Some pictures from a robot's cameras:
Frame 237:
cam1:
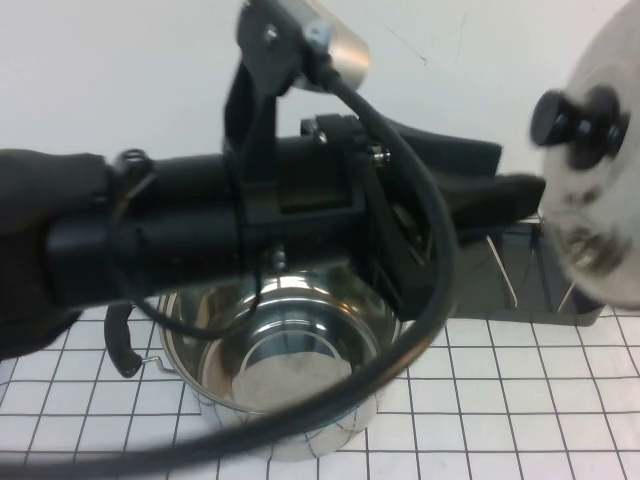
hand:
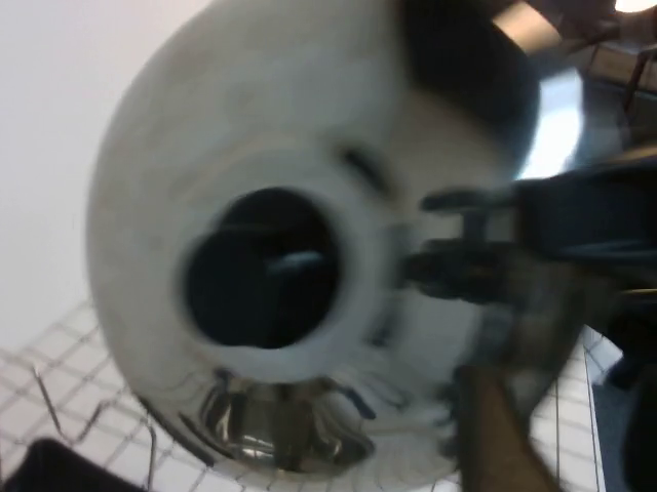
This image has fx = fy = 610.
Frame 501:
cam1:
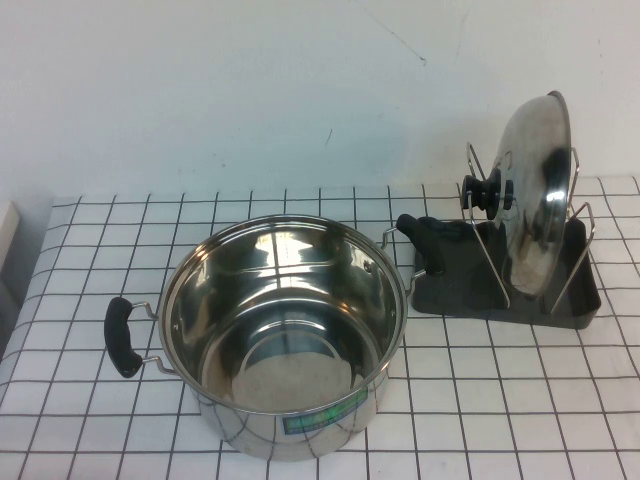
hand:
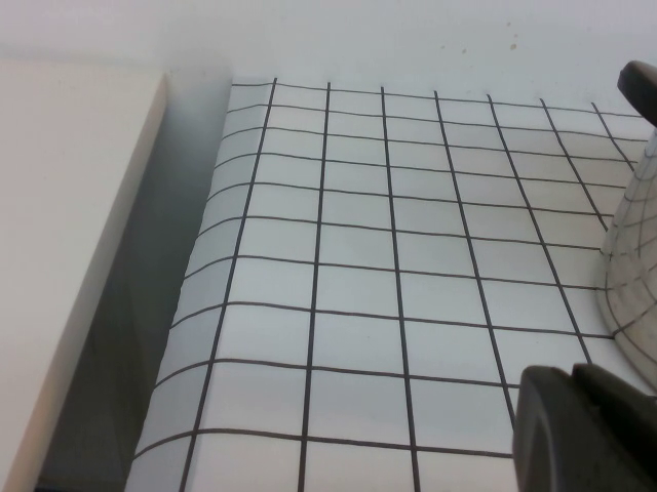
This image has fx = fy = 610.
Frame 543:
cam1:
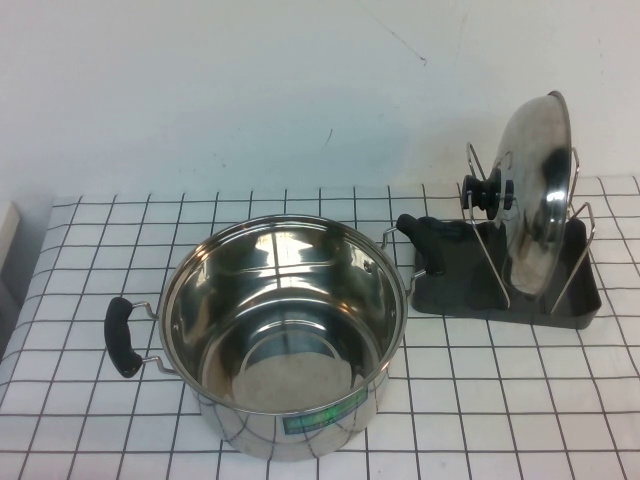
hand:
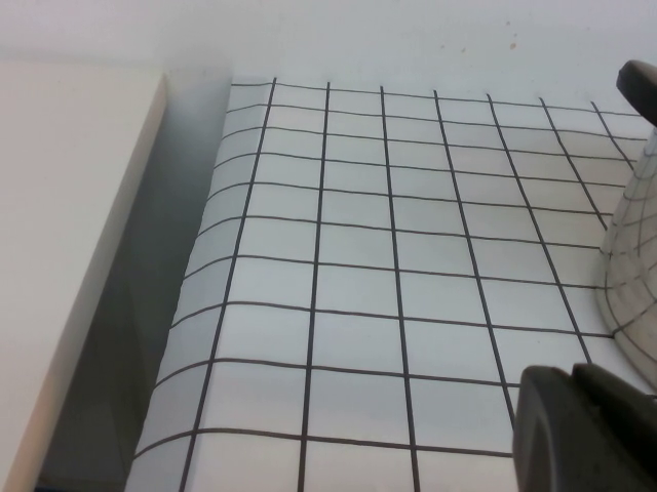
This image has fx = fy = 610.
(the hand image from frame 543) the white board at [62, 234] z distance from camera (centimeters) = 36.0
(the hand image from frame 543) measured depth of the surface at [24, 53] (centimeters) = 53.6
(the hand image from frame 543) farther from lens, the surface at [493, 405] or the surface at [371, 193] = surface at [371, 193]
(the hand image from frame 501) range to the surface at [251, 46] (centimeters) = 53.2
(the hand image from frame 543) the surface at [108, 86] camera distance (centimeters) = 50.8
